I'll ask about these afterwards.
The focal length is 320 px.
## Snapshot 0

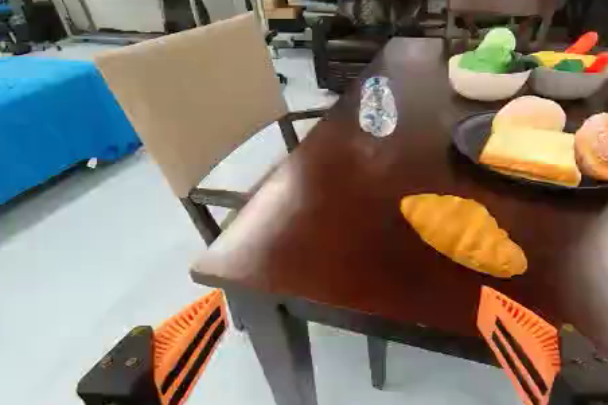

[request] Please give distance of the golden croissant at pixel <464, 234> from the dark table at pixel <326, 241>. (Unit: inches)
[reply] 5.6 inches.
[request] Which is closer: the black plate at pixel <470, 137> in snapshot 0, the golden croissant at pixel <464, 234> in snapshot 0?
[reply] The golden croissant.
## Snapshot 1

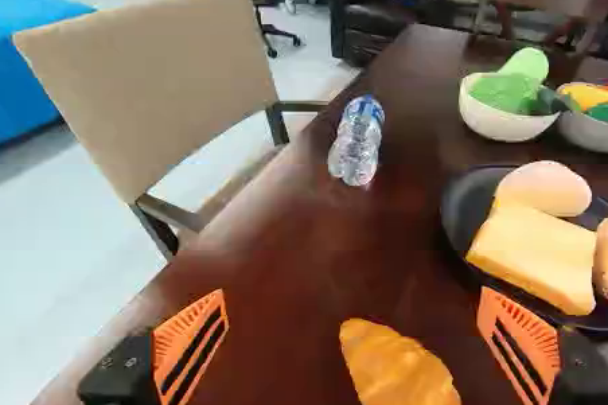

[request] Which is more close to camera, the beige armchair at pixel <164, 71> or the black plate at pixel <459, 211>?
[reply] The black plate.
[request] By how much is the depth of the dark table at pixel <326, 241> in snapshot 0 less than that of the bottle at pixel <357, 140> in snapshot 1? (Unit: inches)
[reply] 3.1 inches.
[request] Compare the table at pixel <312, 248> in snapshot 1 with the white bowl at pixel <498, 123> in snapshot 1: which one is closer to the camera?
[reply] The table.
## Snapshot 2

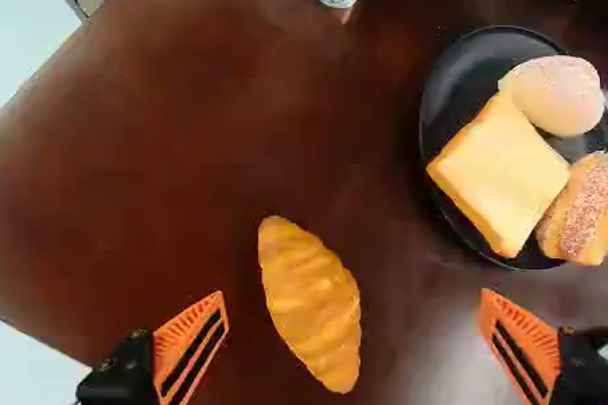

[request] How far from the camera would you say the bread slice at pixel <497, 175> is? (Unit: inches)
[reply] 11.2 inches.
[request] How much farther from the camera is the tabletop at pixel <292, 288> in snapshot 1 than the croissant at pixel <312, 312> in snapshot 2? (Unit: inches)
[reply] 3.5 inches.
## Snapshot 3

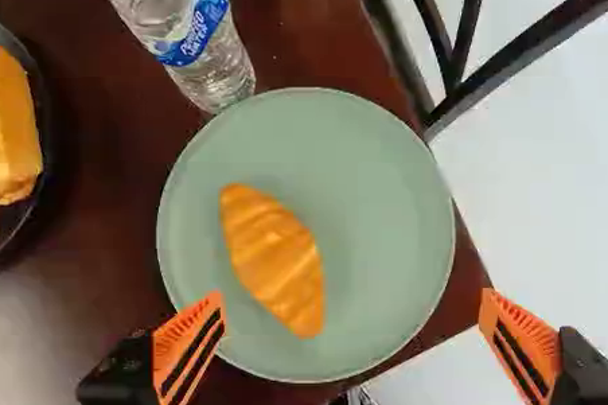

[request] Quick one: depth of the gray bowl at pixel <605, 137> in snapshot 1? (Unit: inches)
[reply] 19.6 inches.
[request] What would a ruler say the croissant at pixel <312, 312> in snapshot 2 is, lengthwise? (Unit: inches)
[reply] 4.8 inches.
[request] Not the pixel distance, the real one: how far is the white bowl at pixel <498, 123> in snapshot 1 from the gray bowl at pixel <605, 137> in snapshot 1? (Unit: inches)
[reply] 6.7 inches.
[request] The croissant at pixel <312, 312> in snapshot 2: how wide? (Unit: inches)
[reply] 2.6 inches.
